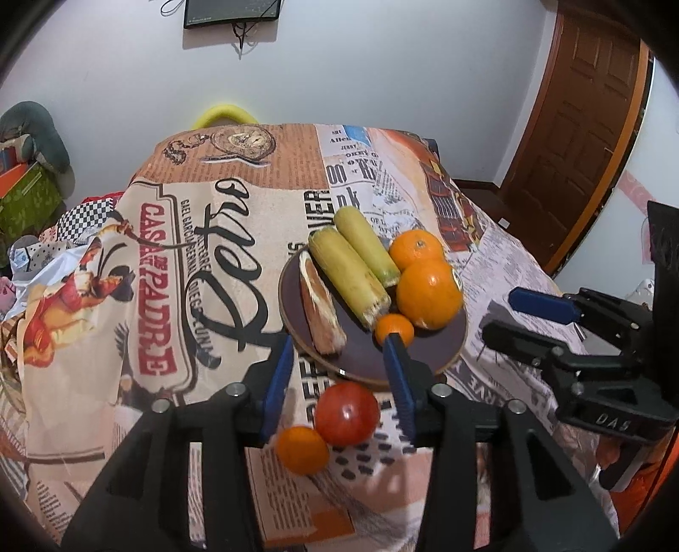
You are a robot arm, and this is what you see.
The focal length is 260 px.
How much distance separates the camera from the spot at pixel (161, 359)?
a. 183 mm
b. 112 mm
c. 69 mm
a.

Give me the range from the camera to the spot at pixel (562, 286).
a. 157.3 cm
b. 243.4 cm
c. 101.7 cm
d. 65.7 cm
c.

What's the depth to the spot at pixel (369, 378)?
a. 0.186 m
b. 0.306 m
a.

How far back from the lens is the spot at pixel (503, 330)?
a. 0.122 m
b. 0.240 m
a.

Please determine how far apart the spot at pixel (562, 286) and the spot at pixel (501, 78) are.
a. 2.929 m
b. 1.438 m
b.

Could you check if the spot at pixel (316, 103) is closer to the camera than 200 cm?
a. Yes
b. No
a.

